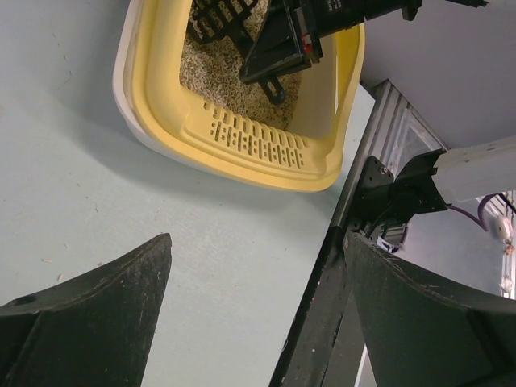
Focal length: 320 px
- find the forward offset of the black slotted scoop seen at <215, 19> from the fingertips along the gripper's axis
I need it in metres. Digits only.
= 0.371
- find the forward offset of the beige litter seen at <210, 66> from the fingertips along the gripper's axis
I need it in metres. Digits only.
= 0.313
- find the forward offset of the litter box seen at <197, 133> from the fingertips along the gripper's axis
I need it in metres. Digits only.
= 0.158
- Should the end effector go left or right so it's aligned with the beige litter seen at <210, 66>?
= left
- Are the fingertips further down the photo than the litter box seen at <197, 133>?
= yes
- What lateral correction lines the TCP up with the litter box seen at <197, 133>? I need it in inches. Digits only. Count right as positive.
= -2.3
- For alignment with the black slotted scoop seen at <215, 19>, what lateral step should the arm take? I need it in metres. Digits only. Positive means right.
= -0.058
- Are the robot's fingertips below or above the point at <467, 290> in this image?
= above
